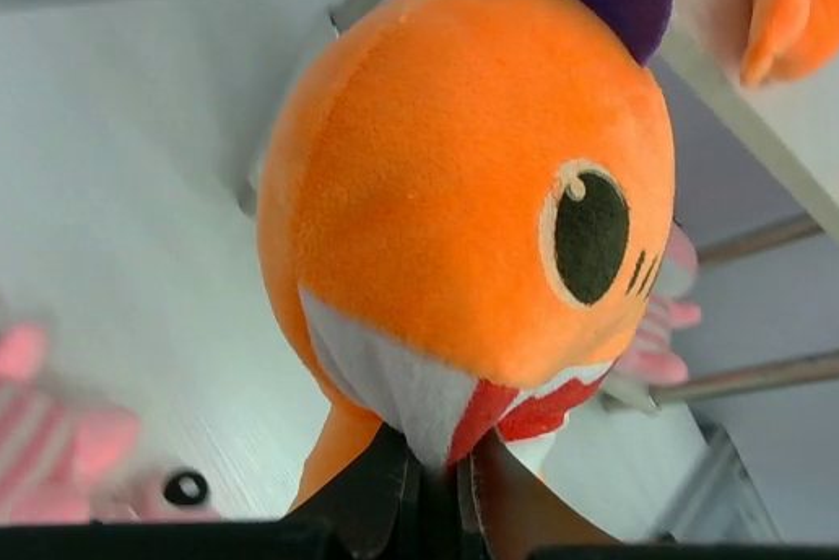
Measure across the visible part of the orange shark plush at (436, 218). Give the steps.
Physical size ≈ 7.7 cm
Opposite edges: (259, 245), (673, 183)
Size in pixels = √((673 - 259)² + (245 - 183)²) = 419 px
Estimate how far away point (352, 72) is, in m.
0.101
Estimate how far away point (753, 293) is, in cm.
76.6
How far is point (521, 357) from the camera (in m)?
0.103
